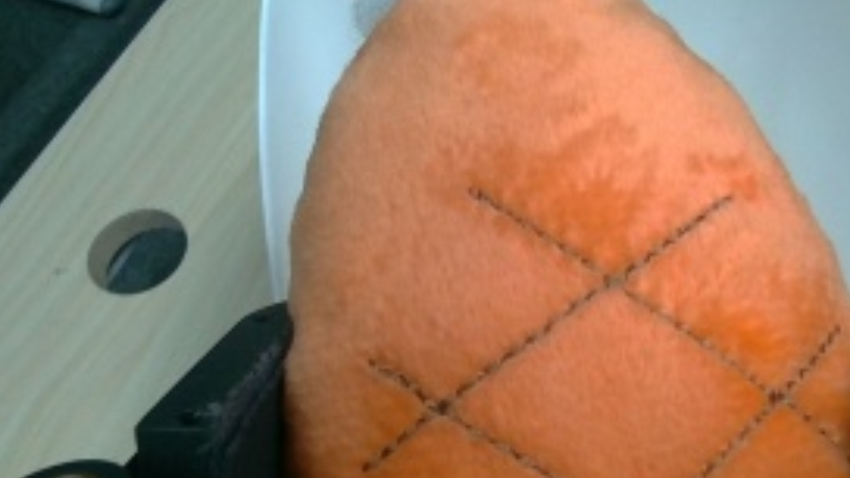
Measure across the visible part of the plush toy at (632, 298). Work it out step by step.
Actual size ≈ 6.4 cm
Edge pixels: (289, 298), (848, 298)
Apparent size = 848 − 289 = 559 px
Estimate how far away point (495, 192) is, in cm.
7.0
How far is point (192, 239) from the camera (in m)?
0.338
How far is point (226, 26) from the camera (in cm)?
39.8
